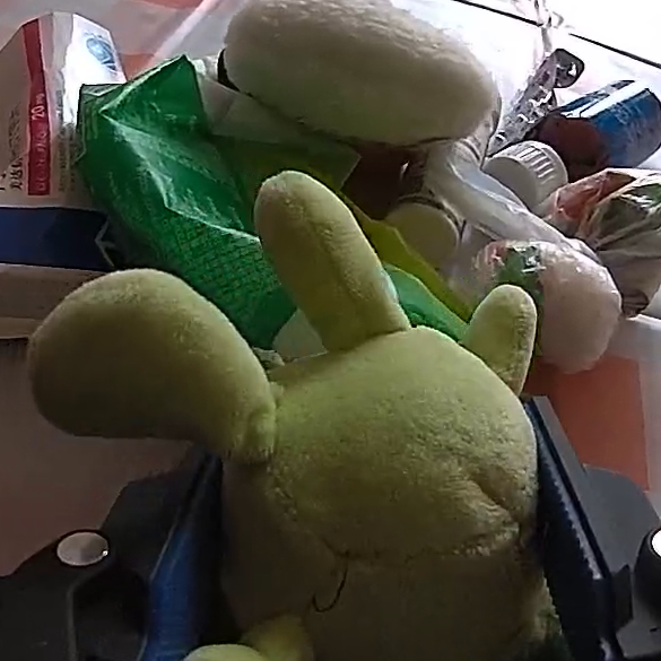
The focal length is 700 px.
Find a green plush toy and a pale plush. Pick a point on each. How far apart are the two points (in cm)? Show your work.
Green plush toy: at (383, 585), depth: about 8.3 cm
Pale plush: at (333, 60), depth: about 22.1 cm
Offset in the image plane: about 10.5 cm
Depth offset = 22.1 - 8.3 = 13.8 cm
Total distance = sqrt(offset in the image plane^2 + depth offset^2) = sqrt(10.5^2 + 13.8^2) = 17.3 cm
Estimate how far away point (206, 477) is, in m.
0.094
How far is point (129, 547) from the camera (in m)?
0.076
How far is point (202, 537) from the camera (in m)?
0.088
